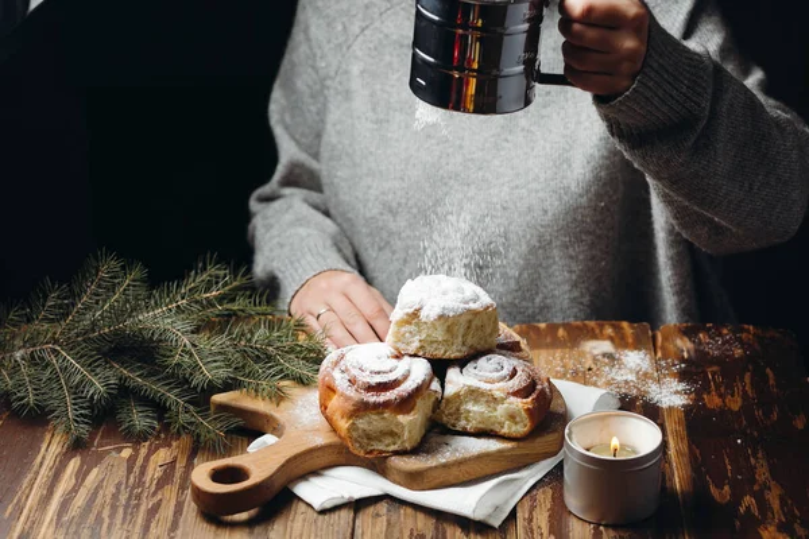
Measure the straight-line distance from the wooden cutting board at (332, 452) to the fir branch at (173, 402). In centimeters, please. Leave out the unit.
Answer:
15.6
I need to know if the metal tin candle holder is closer than 50cm to the camera. Yes or no?
Answer:
No.
What distance is the white cloth napkin from the camera at, in centimeters? Leave out the unit.
Answer:
111.7
Guess how far the spot at pixel (57, 349) is from the lens. In centimeters, please. Leave out the unit.
Answer:
126.4
Is distance camera to the cutting board handle smaller than 200cm? Yes or no?
Answer:
Yes.
Give the depth of the wooden cutting board at (332, 452) relative to the camera. In centimeters, please. Leave out the unit.
Answer:
115.6
